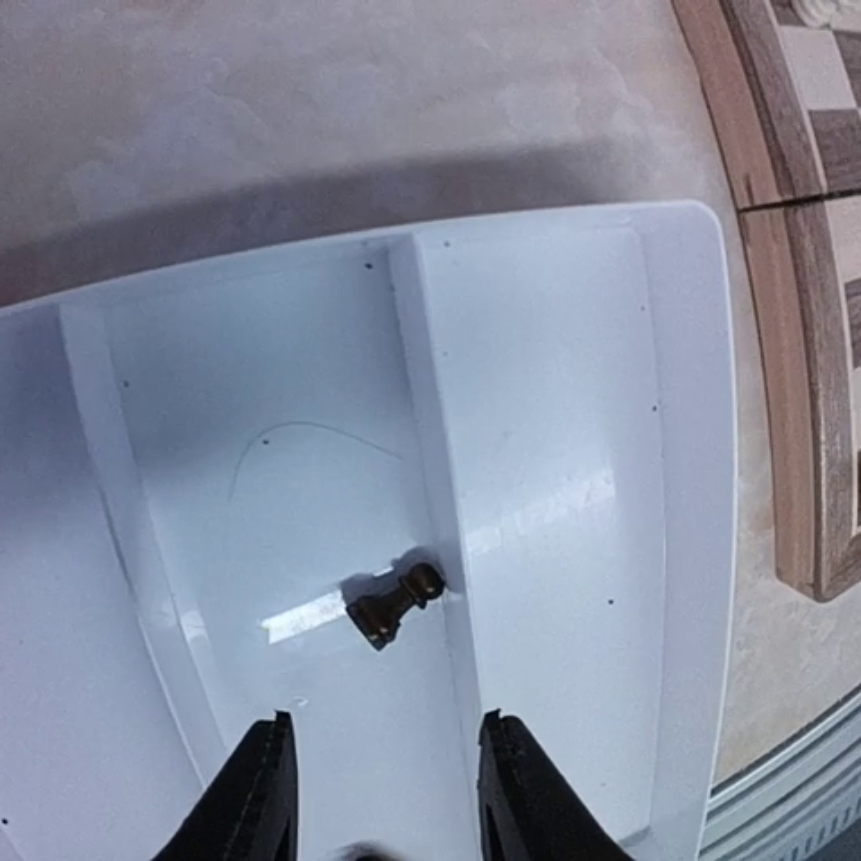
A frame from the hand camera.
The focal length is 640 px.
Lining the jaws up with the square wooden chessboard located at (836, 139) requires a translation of 6.2 inches right and 4.2 inches up.
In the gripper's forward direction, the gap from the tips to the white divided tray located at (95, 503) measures 3.2 inches.
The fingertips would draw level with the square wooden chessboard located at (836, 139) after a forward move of 5.0 inches.
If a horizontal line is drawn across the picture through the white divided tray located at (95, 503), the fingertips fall below it.
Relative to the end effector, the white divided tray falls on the left.
